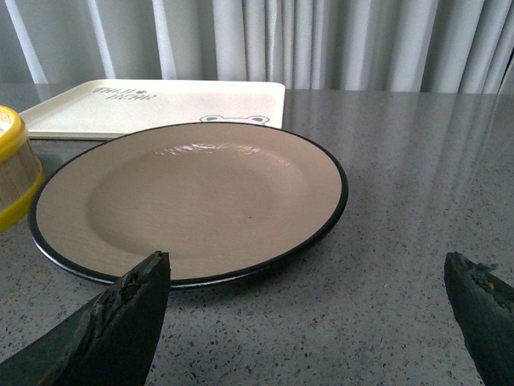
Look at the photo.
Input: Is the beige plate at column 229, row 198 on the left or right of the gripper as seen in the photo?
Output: left
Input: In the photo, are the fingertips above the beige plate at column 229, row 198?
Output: no
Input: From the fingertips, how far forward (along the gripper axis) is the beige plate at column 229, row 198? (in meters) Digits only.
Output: 0.162
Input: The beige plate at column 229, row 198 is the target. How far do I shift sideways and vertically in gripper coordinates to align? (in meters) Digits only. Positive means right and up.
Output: (-0.044, -0.080)
